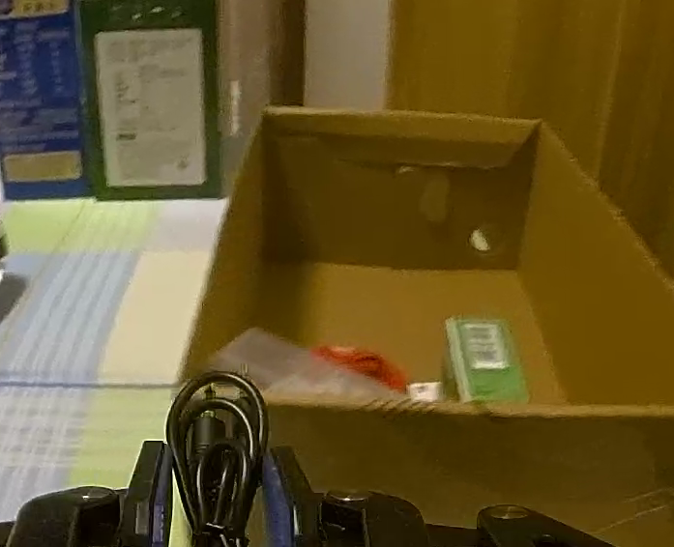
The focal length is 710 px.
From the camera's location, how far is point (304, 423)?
9.18 inches

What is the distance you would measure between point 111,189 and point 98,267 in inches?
4.88

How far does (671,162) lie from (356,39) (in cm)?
47.4

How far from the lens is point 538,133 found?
51.7 centimetres

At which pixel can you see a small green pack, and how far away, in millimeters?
(484,361), 333 millimeters

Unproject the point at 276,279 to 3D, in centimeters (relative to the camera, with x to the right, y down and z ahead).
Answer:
(-4.6, 0.5, 54.4)

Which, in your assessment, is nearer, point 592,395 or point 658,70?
point 592,395

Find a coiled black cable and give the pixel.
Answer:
(219,492)

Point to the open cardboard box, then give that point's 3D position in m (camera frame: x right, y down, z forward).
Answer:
(460, 424), at (0.041, 0.049, 0.233)

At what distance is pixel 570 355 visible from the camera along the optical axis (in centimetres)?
44.4

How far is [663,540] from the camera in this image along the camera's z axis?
0.265m

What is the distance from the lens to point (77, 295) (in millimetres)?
518

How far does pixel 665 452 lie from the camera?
240mm

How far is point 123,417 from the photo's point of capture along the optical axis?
1.329ft

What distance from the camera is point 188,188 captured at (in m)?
0.661

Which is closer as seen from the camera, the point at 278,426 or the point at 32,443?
the point at 278,426

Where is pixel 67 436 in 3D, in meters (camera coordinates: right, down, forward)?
(-0.152, 0.094, 0.388)

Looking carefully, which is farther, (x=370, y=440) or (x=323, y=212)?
(x=323, y=212)

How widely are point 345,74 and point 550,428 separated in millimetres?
921

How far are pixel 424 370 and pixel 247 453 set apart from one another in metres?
0.346
